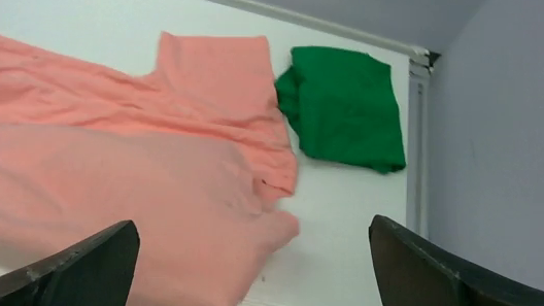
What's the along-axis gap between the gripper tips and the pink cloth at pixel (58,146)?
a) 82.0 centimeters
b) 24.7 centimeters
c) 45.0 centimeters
b
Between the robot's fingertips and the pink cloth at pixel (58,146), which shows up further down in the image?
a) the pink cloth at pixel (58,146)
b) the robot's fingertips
b
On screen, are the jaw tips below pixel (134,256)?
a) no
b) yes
a
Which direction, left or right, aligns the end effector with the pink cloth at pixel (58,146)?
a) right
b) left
b
